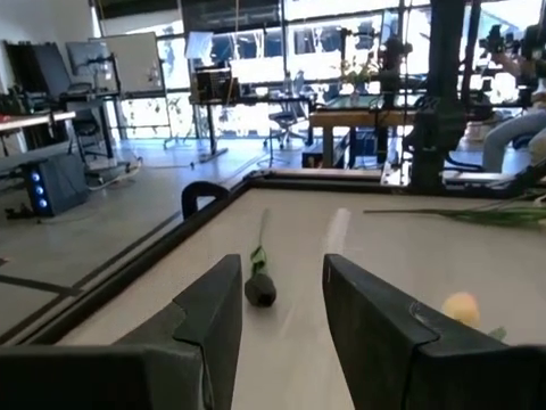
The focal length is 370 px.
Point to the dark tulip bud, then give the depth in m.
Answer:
column 258, row 289, 0.396 m
